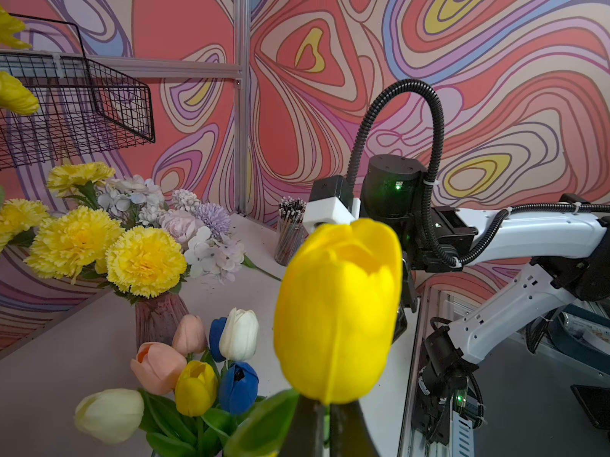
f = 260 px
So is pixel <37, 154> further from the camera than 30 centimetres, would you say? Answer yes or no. Yes.
